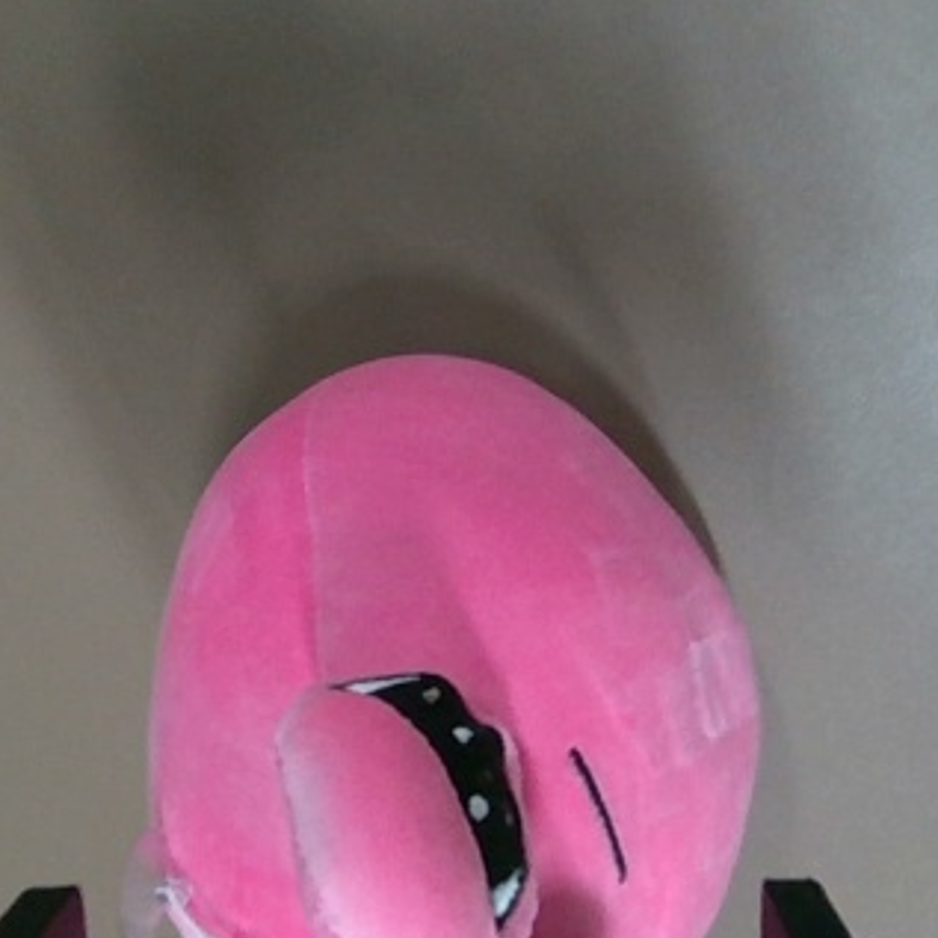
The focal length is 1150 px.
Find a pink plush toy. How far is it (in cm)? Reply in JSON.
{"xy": [457, 690], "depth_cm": 22.0}
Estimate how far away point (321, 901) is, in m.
0.177
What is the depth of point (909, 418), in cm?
31.9
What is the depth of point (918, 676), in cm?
33.6
